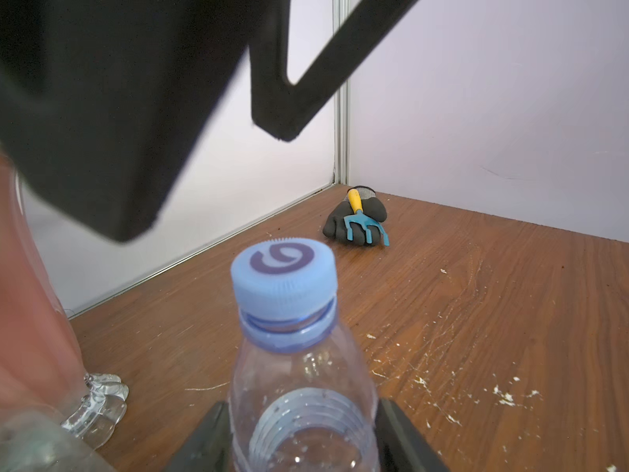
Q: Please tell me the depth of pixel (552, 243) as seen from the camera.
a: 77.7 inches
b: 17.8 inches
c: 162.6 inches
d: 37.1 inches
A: b
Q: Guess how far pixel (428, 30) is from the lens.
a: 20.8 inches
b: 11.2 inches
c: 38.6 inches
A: a
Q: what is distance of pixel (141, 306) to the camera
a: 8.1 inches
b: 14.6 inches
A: b
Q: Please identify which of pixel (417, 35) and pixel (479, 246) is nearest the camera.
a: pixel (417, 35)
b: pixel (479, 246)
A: b
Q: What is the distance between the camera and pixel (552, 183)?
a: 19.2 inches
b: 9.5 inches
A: a
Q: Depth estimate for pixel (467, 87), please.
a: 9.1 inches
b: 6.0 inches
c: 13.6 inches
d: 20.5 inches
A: d
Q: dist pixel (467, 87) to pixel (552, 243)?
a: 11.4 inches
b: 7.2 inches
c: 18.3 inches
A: a
